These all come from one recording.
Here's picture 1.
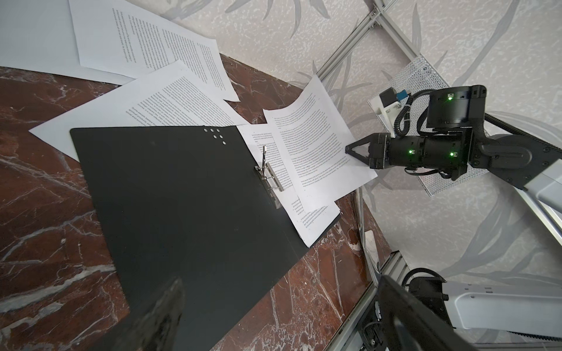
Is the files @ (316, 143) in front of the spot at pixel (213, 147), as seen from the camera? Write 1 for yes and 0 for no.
0

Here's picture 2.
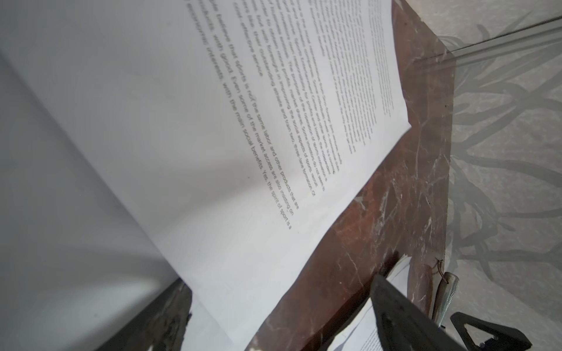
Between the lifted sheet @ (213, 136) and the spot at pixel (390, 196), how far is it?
approx. 0.241 metres

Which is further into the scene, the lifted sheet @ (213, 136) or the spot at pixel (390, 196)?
the spot at pixel (390, 196)

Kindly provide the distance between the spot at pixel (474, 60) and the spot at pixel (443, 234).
approx. 0.401 metres

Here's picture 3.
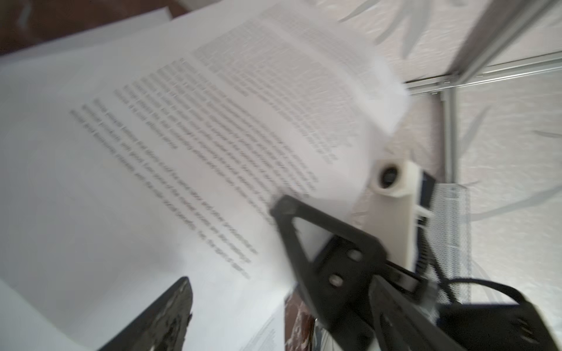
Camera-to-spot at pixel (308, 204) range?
approx. 0.131 metres

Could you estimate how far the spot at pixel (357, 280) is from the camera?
approx. 0.130 metres

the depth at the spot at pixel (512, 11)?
approx. 0.296 metres

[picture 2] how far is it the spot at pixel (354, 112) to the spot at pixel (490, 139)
approx. 0.537 metres

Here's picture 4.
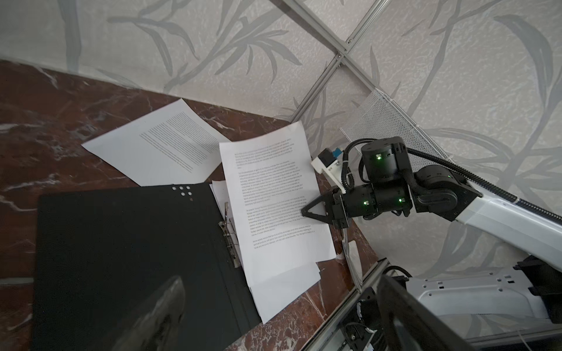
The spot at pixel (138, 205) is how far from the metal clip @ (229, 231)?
approx. 0.181 metres

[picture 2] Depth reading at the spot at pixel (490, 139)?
approx. 0.481 metres

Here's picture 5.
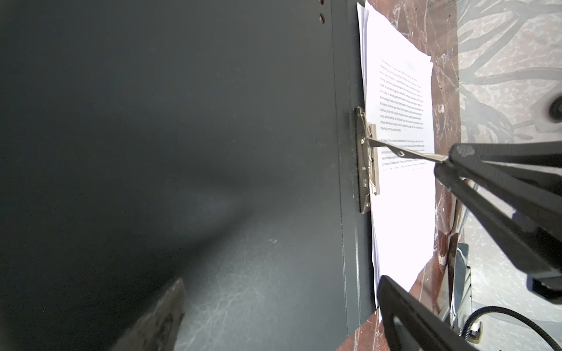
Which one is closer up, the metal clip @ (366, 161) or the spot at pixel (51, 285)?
the spot at pixel (51, 285)

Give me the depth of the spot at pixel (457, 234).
approx. 0.410 metres

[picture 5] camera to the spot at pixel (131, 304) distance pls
approx. 0.084 metres

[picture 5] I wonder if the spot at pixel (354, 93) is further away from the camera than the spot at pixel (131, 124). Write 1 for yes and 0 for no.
1

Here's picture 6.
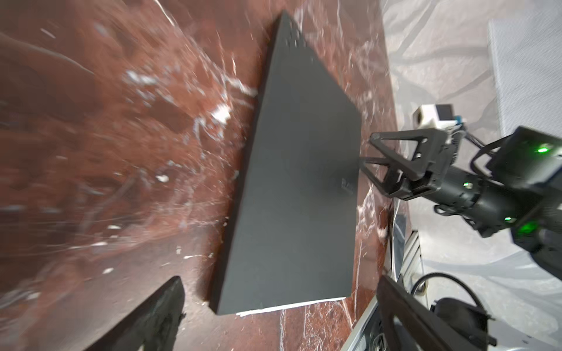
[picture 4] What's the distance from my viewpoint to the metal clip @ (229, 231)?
approx. 0.444 metres

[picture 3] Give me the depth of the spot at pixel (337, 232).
approx. 0.134 metres

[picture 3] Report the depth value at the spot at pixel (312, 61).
approx. 0.178 metres

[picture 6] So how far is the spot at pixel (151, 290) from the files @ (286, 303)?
approx. 0.133 metres

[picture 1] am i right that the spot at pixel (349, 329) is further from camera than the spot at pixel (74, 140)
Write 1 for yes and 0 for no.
1

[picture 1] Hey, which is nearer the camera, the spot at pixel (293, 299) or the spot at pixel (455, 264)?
the spot at pixel (293, 299)

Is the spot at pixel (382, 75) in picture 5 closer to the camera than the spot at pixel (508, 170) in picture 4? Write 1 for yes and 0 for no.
1

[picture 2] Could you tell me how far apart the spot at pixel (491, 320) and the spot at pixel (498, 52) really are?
approx. 0.630 metres

